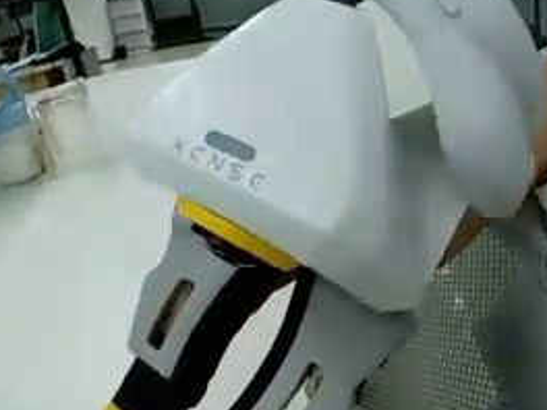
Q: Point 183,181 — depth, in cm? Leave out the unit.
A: 7.5
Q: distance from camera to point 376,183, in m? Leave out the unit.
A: 0.071
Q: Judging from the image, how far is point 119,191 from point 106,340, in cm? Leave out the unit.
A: 28.5
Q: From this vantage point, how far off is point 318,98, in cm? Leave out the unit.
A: 7.3
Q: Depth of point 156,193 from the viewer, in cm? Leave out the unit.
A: 54.2
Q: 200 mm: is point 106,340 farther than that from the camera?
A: yep
